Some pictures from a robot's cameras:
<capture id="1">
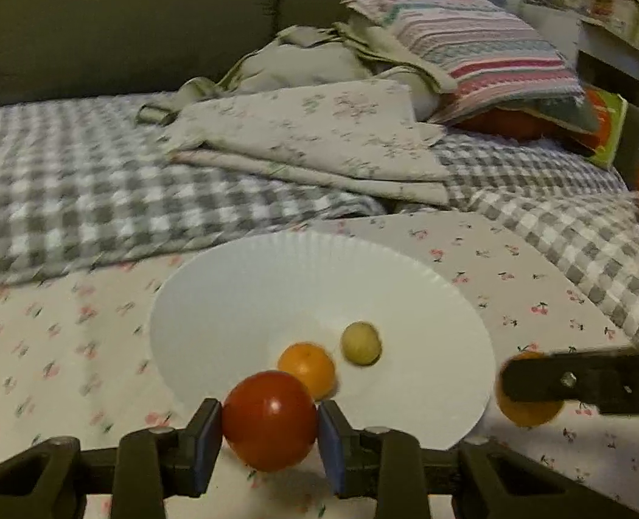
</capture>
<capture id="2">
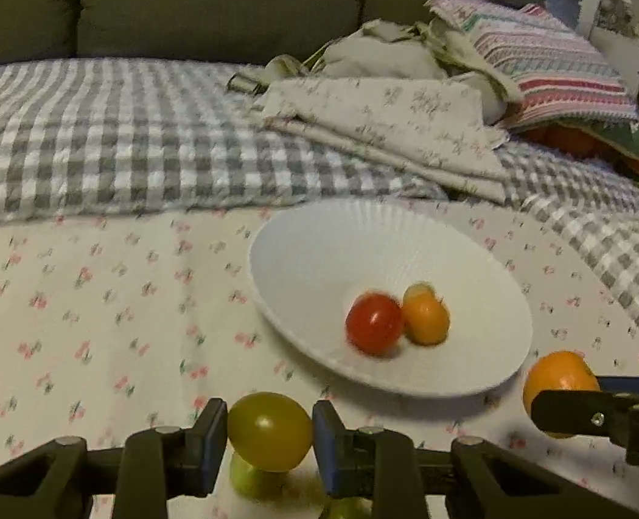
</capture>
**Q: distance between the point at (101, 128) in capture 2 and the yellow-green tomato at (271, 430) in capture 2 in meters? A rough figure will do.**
0.39

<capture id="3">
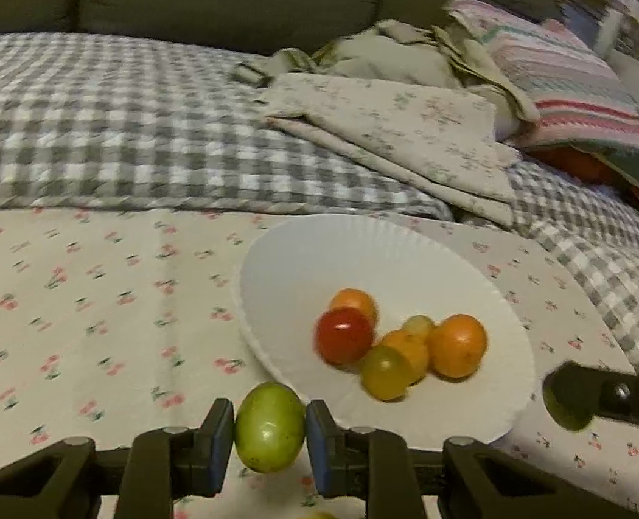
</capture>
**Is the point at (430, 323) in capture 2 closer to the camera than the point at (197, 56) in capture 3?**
yes

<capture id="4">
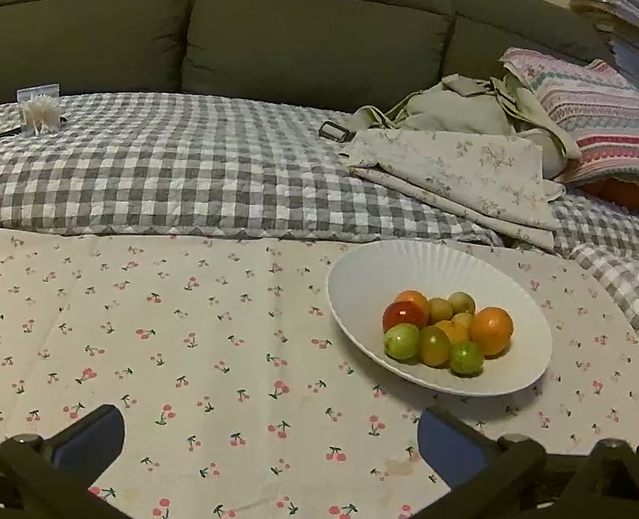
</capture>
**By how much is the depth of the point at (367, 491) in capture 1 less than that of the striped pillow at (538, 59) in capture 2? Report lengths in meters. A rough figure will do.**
0.55

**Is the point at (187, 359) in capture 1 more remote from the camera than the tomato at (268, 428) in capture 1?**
yes

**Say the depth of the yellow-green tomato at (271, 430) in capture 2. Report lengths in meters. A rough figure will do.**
0.14

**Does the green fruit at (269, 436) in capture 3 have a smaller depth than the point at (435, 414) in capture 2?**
yes

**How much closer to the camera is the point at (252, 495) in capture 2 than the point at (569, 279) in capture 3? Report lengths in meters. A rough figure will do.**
0.22

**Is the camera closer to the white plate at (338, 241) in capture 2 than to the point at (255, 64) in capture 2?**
yes

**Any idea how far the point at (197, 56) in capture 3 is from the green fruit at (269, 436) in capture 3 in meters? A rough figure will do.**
0.70

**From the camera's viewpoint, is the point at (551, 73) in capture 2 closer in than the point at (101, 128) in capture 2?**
no

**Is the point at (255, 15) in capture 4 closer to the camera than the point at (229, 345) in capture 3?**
no

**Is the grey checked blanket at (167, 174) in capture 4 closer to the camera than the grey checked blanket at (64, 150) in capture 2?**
no

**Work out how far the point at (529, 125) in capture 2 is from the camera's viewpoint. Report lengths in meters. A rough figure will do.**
0.66

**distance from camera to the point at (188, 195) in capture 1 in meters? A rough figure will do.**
0.40

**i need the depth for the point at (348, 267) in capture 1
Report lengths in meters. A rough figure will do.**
0.34

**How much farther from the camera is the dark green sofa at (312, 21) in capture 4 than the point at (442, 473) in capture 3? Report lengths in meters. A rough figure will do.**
0.82

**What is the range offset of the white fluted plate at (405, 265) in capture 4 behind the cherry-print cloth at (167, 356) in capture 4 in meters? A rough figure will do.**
0.12

